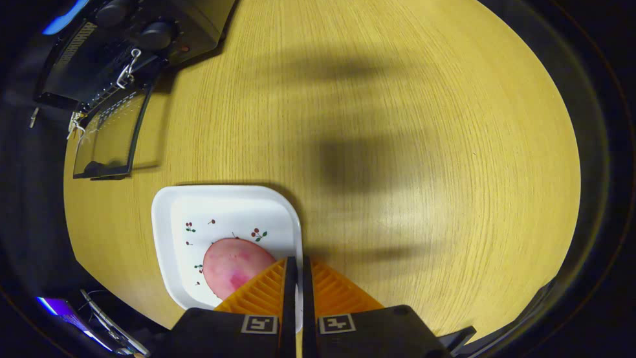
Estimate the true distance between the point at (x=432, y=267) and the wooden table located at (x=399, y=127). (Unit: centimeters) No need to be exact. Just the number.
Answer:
13
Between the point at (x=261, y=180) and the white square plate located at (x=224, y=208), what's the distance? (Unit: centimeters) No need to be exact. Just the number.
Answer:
4
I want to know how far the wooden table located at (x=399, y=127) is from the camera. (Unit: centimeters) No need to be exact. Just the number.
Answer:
15
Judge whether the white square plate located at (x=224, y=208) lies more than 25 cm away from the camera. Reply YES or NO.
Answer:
NO
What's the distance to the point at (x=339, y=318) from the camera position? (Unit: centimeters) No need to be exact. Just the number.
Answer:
7
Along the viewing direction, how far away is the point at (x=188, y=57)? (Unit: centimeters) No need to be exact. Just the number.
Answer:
18
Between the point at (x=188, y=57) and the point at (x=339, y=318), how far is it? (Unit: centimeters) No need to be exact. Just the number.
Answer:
31
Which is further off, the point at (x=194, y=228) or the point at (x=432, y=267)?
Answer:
point at (x=194, y=228)
